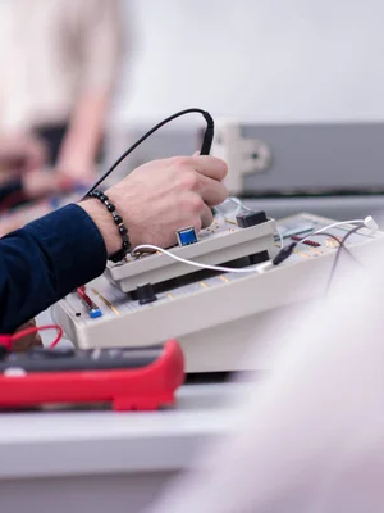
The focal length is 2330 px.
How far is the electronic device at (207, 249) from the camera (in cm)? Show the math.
Edges: (105, 268), (276, 224)
Physical size: about 11.5 cm
Apparent size = sqrt((276 - 105)^2 + (268 - 224)^2) = 177 px
Distance from the camera = focal length * physical size / apparent size = 2330 * 11.5 / 177 = 151.4 cm
